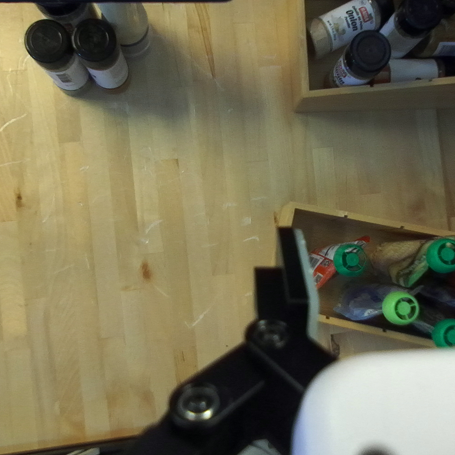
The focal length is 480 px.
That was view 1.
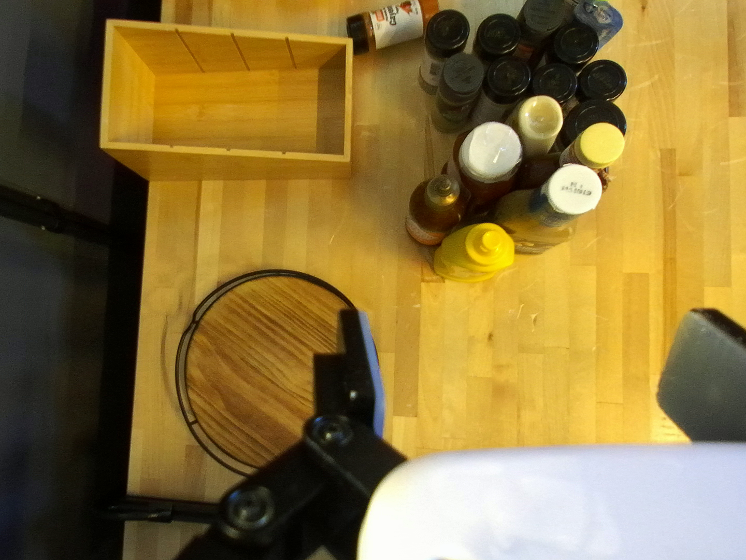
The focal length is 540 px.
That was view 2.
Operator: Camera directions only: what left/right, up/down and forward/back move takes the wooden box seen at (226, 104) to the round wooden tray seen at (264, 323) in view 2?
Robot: 5.1 centimeters to the right, 28.0 centimeters down, 4.7 centimeters back
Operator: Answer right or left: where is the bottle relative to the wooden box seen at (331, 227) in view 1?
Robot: Left
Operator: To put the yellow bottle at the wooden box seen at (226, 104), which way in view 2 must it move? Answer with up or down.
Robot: Up
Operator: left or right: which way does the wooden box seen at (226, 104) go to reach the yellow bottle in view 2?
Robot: Right
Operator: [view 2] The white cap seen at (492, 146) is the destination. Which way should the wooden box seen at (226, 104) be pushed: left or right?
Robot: Right
